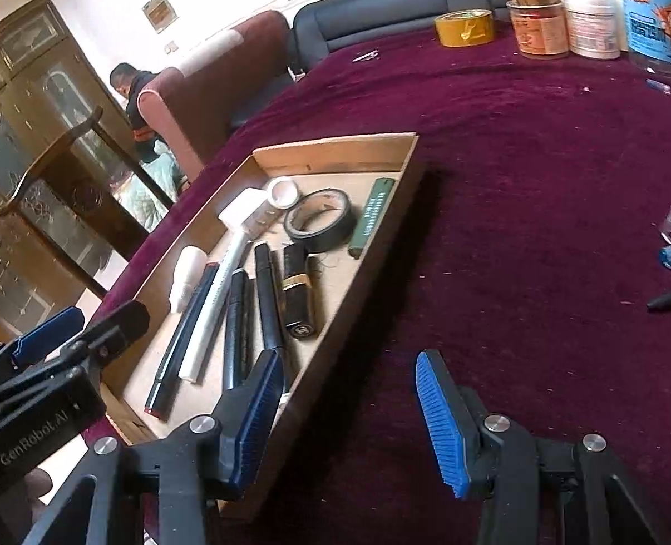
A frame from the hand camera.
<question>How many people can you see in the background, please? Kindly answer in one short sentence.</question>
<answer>There is one person in the background.</answer>
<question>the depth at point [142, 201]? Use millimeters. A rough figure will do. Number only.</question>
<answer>1568</answer>
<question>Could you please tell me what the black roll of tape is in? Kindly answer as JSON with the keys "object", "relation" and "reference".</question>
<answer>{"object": "black roll of tape", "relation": "in", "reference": "shallow cardboard box"}</answer>
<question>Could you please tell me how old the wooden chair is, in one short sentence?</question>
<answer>I'm afraid I can't tell the chair's age from the photo.</answer>
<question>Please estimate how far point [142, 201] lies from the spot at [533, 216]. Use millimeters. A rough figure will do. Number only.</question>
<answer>1812</answer>
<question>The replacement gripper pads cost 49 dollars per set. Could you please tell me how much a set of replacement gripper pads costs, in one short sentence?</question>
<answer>A set of replacement gripper pads costs 49 dollars.</answer>
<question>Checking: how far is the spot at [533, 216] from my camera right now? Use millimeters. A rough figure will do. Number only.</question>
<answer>206</answer>
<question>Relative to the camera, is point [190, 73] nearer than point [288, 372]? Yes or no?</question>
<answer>no</answer>
